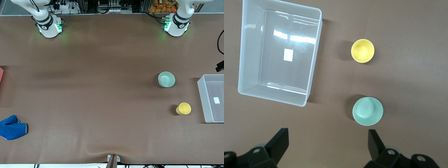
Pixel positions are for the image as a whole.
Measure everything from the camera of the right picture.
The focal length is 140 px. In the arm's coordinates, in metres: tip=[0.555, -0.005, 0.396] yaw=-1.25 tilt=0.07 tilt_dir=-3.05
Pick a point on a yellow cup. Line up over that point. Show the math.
Yellow cup: at (363, 51)
Going straight down, the gripper lands at: (336, 85)
Error right in the image ~ 0.107 m
Error up in the image ~ 0.132 m
Image right, in the arm's axes = (cos(yaw), sin(yaw)) = (cos(-1.25), sin(-1.25)) = (0.315, -0.949)
Image up, in the arm's axes = (-sin(yaw), cos(yaw)) = (0.949, 0.315)
Move = error right * image right + error up * image up = 0.107 * (0.315, -0.949) + 0.132 * (0.949, 0.315) = (0.159, -0.060) m
Target = tip + move = (0.555, -0.005) + (0.159, -0.060) = (0.714, -0.065) m
Length of the move = sqrt(0.159**2 + (-0.060)**2) = 0.170 m
Lined up before moving (within 0.02 m)? 0.170 >= 0.02, so no
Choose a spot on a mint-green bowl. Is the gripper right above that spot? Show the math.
Mint-green bowl: at (367, 111)
Going straight down, the gripper lands at: (336, 85)
Error right in the image ~ 0.132 m
Error up in the image ~ -0.117 m
Image right, in the arm's axes = (cos(yaw), sin(yaw)) = (cos(-1.25), sin(-1.25)) = (0.315, -0.949)
Image up, in the arm's axes = (-sin(yaw), cos(yaw)) = (0.949, 0.315)
Move = error right * image right + error up * image up = 0.132 * (0.315, -0.949) + (-0.117) * (0.949, 0.315) = (-0.069, -0.162) m
Target = tip + move = (0.555, -0.005) + (-0.069, -0.162) = (0.486, -0.167) m
Length of the move = sqrt((-0.069)**2 + (-0.162)**2) = 0.176 m
Lined up (within 0.02 m)? 0.176 >= 0.02, so no
